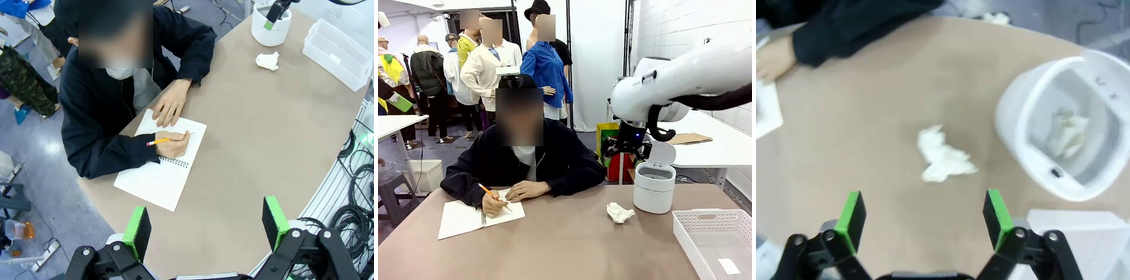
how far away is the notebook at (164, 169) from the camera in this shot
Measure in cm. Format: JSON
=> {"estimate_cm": 63}
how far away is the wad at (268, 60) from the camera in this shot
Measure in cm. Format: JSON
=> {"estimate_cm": 68}
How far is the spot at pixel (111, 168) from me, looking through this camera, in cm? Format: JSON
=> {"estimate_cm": 59}
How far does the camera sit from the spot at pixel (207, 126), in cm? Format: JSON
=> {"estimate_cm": 65}
